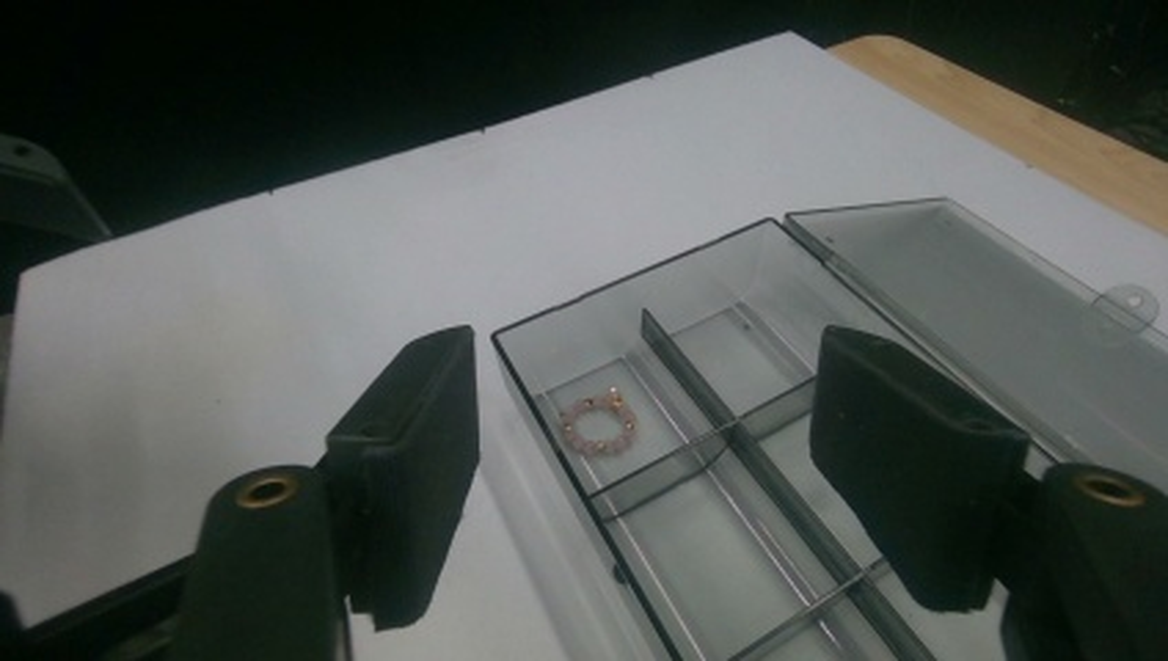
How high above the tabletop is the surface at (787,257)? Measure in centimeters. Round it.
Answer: approximately 4 cm
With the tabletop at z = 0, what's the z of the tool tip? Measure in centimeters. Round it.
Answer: approximately 11 cm
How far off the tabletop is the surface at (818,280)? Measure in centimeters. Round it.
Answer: approximately 4 cm
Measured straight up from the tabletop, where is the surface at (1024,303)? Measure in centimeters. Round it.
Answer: approximately 0 cm
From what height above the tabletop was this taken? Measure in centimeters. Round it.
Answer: approximately 20 cm
